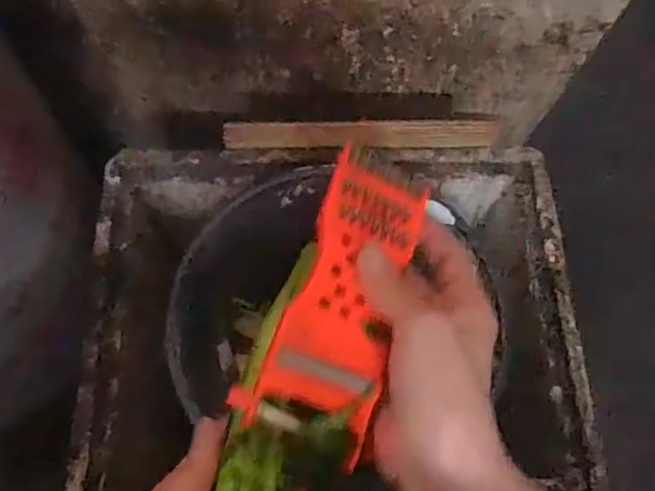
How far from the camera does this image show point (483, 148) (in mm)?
468

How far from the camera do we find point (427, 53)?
50.5cm

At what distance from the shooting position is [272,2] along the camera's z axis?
0.46m

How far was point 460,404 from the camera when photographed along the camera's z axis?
0.25 metres

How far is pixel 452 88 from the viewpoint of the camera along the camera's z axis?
55.0cm

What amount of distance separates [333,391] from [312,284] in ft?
0.17

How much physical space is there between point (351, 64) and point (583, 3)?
18.5 cm

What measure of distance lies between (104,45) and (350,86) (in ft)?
0.71

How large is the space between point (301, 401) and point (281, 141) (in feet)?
0.79

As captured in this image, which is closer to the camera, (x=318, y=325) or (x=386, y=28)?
(x=318, y=325)

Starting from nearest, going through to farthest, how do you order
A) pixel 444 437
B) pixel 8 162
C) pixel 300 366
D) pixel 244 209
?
pixel 444 437, pixel 300 366, pixel 8 162, pixel 244 209

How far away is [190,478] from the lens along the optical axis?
26.7 centimetres

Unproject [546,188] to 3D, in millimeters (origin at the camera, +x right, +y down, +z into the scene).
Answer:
(167, -44, 461)

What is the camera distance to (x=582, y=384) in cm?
40.4

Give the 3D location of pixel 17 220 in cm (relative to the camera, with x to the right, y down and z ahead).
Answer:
(-18.7, -1.5, 36.2)

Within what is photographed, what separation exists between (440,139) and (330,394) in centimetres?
25.4

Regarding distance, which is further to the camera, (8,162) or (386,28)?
(386,28)

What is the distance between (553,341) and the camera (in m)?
0.42

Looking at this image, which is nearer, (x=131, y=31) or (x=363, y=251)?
(x=363, y=251)

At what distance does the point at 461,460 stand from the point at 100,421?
251 mm

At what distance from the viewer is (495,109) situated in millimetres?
575

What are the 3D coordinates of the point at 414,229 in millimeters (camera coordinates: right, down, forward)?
(47, -9, 329)

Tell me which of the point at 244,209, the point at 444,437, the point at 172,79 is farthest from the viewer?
the point at 172,79
